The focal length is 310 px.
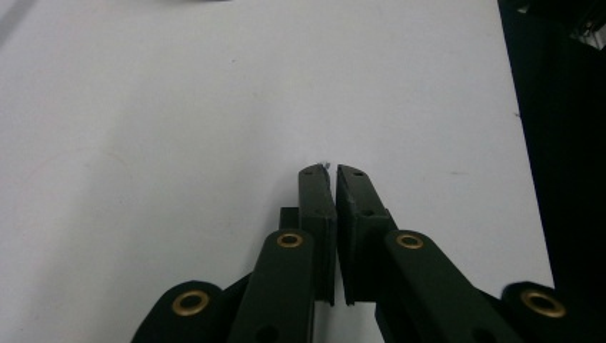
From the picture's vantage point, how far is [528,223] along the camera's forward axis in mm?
118

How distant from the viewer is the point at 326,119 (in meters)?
0.13

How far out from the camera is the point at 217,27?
0.15m

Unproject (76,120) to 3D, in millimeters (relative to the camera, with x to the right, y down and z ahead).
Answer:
(-92, -21, 125)

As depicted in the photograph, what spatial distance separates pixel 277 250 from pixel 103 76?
0.12 metres

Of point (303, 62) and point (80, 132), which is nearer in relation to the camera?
point (80, 132)

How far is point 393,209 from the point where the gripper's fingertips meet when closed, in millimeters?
26

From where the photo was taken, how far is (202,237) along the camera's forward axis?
109mm

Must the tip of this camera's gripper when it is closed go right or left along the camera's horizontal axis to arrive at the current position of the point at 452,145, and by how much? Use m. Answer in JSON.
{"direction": "right", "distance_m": 0.053}

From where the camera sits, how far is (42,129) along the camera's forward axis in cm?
12.2

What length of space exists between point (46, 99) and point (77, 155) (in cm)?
3.2

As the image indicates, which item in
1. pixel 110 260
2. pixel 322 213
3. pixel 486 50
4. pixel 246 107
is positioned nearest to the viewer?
pixel 322 213

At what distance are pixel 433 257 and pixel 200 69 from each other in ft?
0.40

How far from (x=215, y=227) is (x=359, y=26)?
0.393 feet

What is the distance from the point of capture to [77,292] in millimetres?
99

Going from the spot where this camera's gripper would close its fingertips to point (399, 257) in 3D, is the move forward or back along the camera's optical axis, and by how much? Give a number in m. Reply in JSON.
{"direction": "back", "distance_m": 0.050}

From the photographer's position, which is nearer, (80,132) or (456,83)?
(80,132)

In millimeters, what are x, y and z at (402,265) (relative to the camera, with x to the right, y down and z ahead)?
(20, 18, 61)

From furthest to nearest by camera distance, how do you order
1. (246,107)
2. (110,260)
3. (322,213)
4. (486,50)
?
(486,50), (246,107), (110,260), (322,213)

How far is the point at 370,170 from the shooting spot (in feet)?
0.40

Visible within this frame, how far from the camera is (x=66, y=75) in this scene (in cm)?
13.3

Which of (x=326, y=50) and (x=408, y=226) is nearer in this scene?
(x=408, y=226)

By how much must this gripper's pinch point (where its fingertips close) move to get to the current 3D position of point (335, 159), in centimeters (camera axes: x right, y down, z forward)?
(0.3, -1.2, 1.1)

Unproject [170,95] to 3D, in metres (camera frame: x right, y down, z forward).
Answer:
(-0.057, -0.033, 0.132)

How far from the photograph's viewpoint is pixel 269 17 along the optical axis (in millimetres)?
155

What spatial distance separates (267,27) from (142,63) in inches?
2.39

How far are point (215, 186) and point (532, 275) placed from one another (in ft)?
0.39
